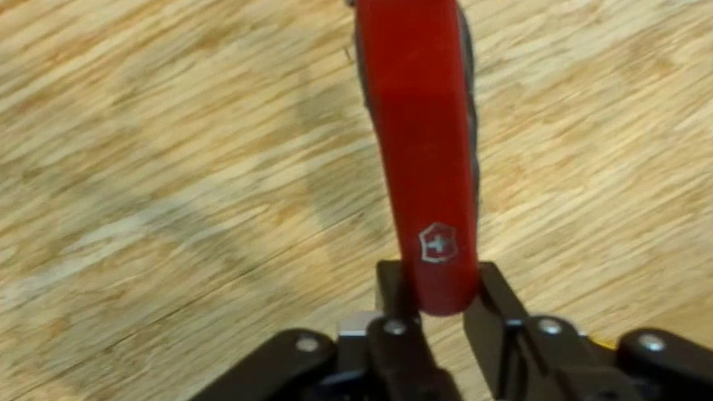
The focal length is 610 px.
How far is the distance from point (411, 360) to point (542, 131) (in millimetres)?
150

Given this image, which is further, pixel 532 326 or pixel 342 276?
pixel 342 276

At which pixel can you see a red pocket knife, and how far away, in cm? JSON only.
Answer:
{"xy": [419, 101], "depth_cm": 11.6}

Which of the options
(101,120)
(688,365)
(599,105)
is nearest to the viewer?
(688,365)

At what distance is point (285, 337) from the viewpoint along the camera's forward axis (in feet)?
0.393

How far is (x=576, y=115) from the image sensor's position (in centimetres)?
23.6

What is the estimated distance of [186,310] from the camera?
0.754ft

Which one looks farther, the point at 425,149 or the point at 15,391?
the point at 15,391

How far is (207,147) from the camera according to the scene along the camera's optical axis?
0.201 metres

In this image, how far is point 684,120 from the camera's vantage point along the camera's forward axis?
252mm

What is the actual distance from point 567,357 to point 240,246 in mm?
136

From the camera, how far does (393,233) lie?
9.39 inches

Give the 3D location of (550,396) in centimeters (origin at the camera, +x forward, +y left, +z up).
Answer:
(10.5, -3.4, -3.4)

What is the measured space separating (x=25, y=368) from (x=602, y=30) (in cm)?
24.6

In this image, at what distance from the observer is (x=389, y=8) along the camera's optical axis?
10.4 centimetres

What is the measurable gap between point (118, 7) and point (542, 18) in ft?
0.450

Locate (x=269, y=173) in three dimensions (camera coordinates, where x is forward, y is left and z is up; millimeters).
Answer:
(212, 31, 9)

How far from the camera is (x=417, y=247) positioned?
0.142 meters
